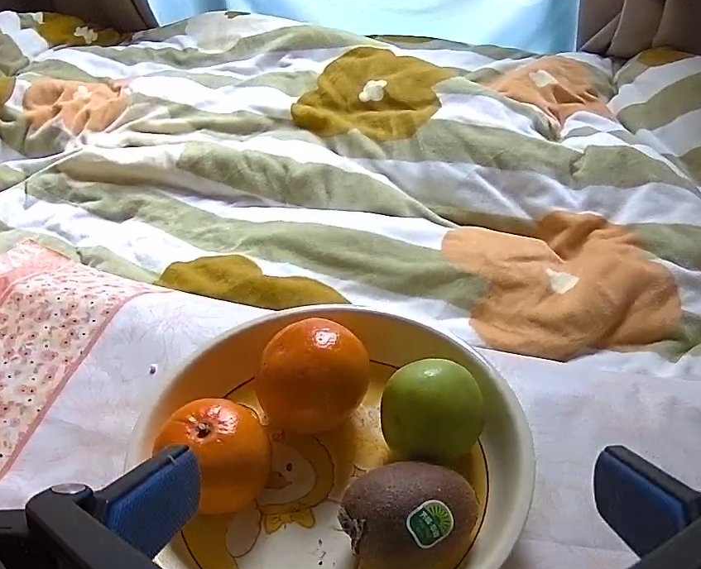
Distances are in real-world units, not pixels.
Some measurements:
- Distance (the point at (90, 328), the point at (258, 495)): 19.0 centimetres
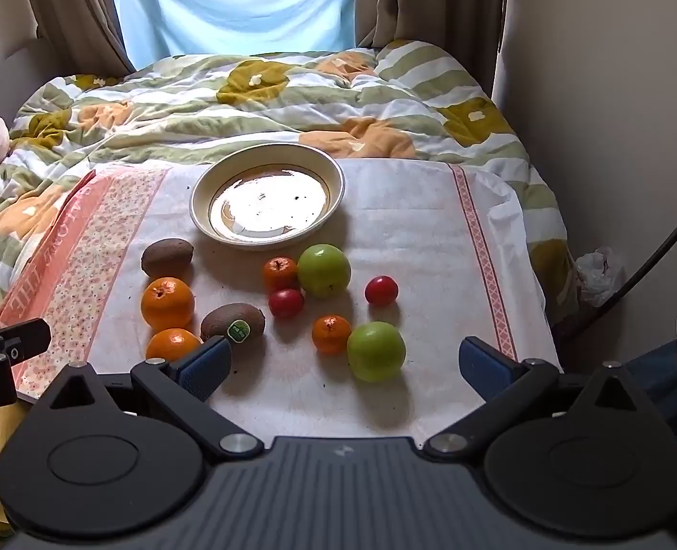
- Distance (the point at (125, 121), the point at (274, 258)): 100.8 centimetres
